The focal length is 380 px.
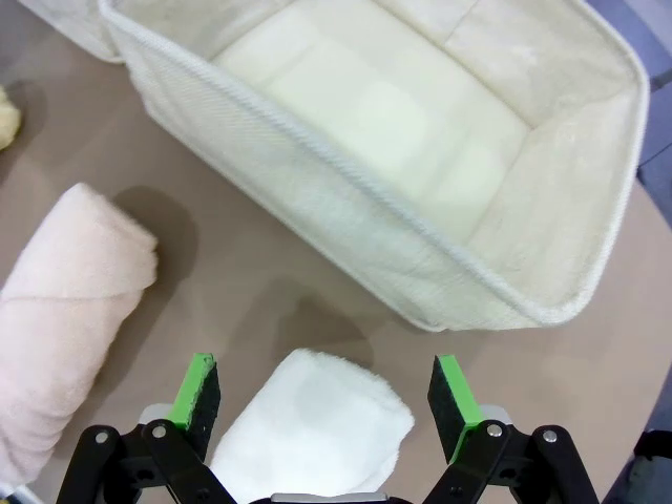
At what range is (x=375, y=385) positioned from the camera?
0.612 feet

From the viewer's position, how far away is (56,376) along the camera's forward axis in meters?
0.163

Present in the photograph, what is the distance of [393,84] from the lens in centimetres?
27.1

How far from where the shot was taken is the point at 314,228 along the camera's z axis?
0.217 metres

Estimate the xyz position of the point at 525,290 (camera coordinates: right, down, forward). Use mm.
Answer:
(92, 15, 170)

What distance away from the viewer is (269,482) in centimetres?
16.6

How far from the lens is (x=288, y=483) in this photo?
166 millimetres

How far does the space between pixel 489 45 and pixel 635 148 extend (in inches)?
6.00

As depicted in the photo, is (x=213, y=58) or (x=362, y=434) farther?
(x=213, y=58)

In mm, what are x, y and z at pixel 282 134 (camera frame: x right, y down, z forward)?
(-20, -47, 138)

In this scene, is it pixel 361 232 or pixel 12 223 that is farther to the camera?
pixel 12 223

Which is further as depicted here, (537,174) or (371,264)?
(537,174)

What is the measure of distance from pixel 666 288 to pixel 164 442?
46.3cm

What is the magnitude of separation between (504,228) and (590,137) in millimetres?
90

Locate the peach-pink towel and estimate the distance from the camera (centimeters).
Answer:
(64,305), 15.8 centimeters

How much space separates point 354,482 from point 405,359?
0.101 m

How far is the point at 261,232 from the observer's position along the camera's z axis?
245 mm

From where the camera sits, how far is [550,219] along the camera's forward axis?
19.3cm
